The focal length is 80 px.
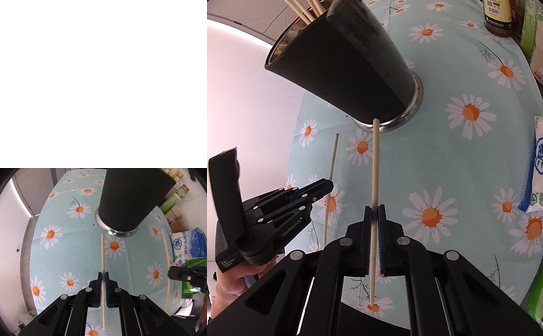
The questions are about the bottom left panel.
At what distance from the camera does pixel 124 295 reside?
0.07 metres

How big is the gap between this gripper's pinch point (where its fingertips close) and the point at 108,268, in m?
0.03

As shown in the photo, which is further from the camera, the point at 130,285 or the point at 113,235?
the point at 113,235

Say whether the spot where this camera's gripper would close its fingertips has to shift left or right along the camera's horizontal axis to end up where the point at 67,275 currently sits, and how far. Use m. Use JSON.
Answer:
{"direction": "left", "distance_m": 0.068}

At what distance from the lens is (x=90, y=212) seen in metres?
0.18

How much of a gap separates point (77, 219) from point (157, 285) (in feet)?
0.85

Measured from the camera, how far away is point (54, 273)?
0.13 m

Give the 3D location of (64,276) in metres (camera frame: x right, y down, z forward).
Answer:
(-0.072, 0.041, 0.132)

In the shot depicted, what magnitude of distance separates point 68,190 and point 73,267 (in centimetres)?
26.7

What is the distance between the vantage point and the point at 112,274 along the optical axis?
0.492 ft

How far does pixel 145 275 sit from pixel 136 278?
2.5 centimetres

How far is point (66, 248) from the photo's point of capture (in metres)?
0.15

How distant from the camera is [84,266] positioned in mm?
144

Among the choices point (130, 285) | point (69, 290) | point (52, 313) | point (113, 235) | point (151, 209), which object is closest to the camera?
point (52, 313)

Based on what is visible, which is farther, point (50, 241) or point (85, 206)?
point (85, 206)

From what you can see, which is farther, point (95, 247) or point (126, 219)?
point (95, 247)

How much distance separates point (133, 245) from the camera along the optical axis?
17.6 cm

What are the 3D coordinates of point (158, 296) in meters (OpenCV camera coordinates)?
(0.143, 0.110, 0.154)

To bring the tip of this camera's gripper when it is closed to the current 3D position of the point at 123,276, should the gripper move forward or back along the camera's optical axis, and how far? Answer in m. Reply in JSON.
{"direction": "forward", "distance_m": 0.022}

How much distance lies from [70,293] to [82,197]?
25.4cm

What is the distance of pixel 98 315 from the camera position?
123 millimetres

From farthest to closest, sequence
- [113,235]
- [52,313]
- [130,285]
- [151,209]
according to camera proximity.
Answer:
[113,235], [130,285], [151,209], [52,313]

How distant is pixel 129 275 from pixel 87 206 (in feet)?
0.65

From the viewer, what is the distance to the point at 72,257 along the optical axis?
0.14 m

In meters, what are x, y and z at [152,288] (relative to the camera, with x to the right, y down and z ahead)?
(0.120, 0.085, 0.157)

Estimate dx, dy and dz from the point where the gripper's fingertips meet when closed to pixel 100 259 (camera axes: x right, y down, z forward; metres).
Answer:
(-0.007, -0.025, 0.023)

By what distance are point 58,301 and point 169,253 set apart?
301 millimetres
